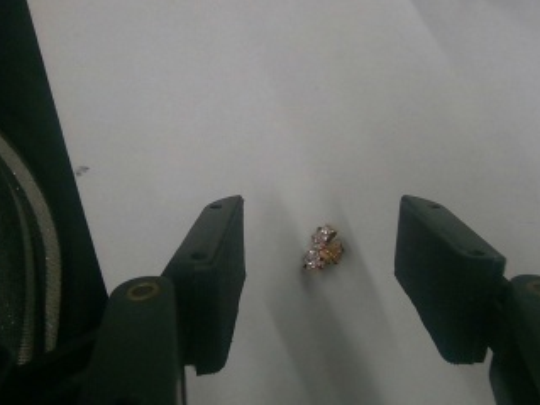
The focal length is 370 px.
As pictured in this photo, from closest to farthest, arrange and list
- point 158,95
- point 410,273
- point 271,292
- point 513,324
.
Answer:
point 513,324, point 410,273, point 271,292, point 158,95

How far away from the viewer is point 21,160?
0.726 feet

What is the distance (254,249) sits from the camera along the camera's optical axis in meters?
0.131

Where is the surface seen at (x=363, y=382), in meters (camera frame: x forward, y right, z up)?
(0.118, 0.030, -0.058)

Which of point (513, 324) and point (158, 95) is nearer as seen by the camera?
point (513, 324)

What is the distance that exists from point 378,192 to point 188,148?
7.3cm

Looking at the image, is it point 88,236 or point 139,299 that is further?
point 88,236

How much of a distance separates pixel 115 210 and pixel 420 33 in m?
0.139

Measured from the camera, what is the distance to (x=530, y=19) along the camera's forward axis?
14.4 centimetres

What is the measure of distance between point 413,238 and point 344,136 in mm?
68

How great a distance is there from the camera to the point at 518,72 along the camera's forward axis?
140 millimetres

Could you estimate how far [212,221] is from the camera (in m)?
0.092

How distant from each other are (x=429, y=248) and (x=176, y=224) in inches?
3.54

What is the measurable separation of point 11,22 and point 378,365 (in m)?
0.323

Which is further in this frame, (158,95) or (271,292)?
(158,95)

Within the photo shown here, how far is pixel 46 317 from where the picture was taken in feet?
0.639

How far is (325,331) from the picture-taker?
0.123 metres

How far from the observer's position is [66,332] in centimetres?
19.8

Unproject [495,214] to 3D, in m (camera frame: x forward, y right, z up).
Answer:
(0.128, 0.080, -0.004)

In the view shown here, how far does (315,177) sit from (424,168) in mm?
40

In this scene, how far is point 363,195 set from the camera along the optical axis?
0.133 meters

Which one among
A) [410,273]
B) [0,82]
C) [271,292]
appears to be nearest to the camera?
[410,273]

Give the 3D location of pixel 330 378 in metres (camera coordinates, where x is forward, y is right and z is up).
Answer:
(0.119, 0.020, -0.057)
